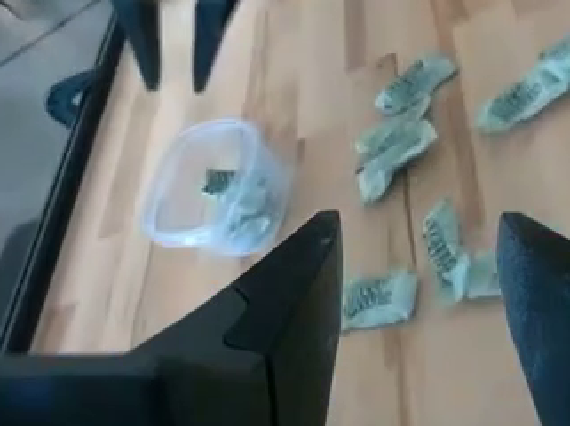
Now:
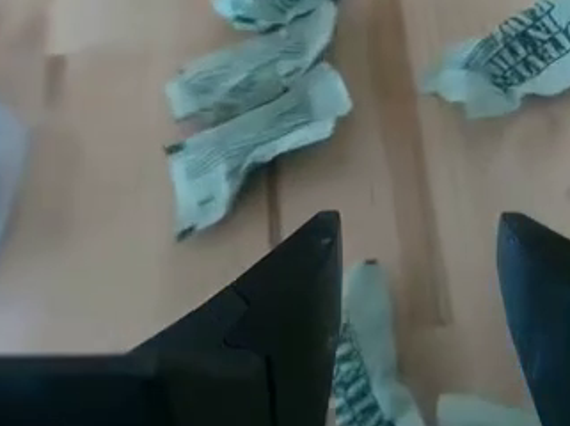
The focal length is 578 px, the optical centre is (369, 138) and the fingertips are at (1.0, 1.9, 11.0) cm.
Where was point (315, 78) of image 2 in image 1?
[420, 127]
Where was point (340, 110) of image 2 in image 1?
[431, 138]
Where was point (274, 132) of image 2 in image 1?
[403, 153]
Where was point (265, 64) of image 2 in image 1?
[398, 126]
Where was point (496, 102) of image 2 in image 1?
[499, 124]
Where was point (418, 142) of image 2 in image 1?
[471, 150]
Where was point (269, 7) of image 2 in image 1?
[400, 100]
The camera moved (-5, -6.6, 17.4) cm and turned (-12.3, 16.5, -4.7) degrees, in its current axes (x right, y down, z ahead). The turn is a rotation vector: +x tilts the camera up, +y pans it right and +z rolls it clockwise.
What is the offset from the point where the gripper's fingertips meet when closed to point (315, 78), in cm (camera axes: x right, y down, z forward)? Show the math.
Same point in image 1: (420, 127)
Lens distortion: small
Corrected for the turn = (420, 127) rotated by (12.3, -16.5, 4.7) degrees = (257, -4)
Parallax in y = -4 − 78 = -82 px
Pixels from centre = -4 − 138 = -142 px
Depth = (focal length × move down − pixels from centre × move ahead) ÷ parallax = (578 × (-6.6) − (-142) × 17.4) ÷ (-82) = (-3814.8 − (-2470.8)) ÷ (-82) = -1344 ÷ (-82) = 16.4 cm
Right of the camera = (x − centre x) × depth ÷ focal length = (315 − 369) × 16.4 ÷ 578 = -1.5 cm
Down from the camera = (y − centre y) × depth ÷ focal length = (78 − 138) × 16.4 ÷ 578 = -1.7 cm
From the fingertips = (right, down, depth) − fingertips = (-1.5, -1.7, 16.4) − (1.0, 1.9, 11.0) = (-2.5, -3.6, 5.4) cm
Between the fingers? no
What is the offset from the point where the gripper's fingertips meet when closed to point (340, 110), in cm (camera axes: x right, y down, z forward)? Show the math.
Same point in image 1: (431, 138)
Lens distortion: small
Corrected for the turn = (431, 138) rotated by (12.3, -16.5, 4.7) degrees = (267, 9)
Parallax in y = 9 − 110 = -101 px
Pixels from centre = 9 − 138 = -129 px
Depth = (focal length × move down − pixels from centre × move ahead) ÷ parallax = (578 × (-6.6) − (-129) × 17.4) ÷ (-101) = (-3814.8 − (-2244.6)) ÷ (-101) = -1570.2 ÷ (-101) = 15.5 cm
Right of the camera = (x − centre x) × depth ÷ focal length = (340 − 369) × 15.5 ÷ 578 = -0.8 cm
Down from the camera = (y − centre y) × depth ÷ focal length = (110 − 138) × 15.5 ÷ 578 = -0.8 cm
From the fingertips = (right, down, depth) − fingertips = (-0.8, -0.8, 15.5) − (1.0, 1.9, 11.0) = (-1.8, -2.7, 4.5) cm
Between the fingers? no
